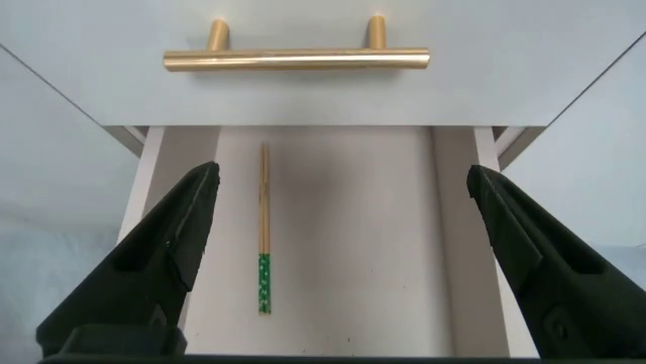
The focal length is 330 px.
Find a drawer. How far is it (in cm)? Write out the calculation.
Location: (521, 52)
Endpoints: (25, 63), (610, 63)
Apparent size = 610 - 25 = 585 px
Physical size: about 45.2 cm
Distance = focal length * physical size / apparent size = 330 * 45.2 / 585 = 25.5 cm
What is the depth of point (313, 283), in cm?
41.9
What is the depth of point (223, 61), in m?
0.199
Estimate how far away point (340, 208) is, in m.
0.461
